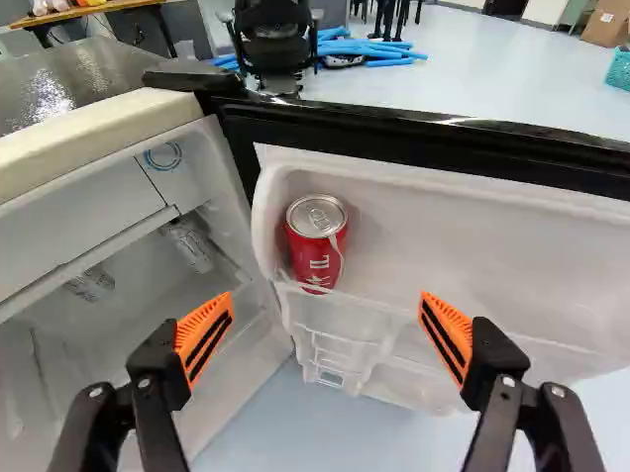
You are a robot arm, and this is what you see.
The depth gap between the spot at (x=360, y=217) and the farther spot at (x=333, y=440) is 40 centimeters.
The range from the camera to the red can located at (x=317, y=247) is 20 centimeters.
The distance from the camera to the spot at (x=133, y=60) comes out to 28 centimeters.
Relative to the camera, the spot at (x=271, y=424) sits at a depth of 66 centimeters.
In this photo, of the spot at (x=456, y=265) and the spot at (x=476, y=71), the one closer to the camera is the spot at (x=456, y=265).
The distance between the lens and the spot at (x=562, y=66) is 279 centimeters.
